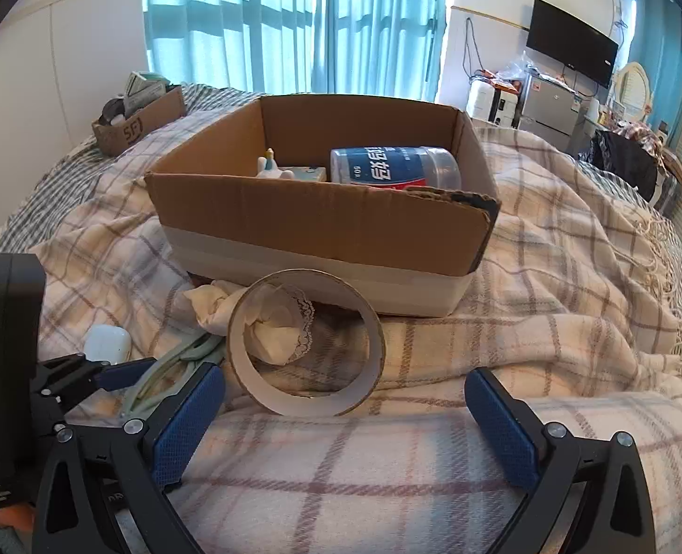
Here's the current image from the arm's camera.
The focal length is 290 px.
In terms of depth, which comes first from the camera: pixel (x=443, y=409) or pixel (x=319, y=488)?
pixel (x=319, y=488)
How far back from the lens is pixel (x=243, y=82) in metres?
1.130 metres
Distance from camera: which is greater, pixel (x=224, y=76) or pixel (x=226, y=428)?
pixel (x=224, y=76)
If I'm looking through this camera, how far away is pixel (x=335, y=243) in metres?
0.149 metres
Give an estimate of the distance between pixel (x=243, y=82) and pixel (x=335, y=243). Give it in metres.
1.444 metres
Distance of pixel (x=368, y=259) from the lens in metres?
0.153 metres
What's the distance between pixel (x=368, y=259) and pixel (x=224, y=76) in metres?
1.291 metres
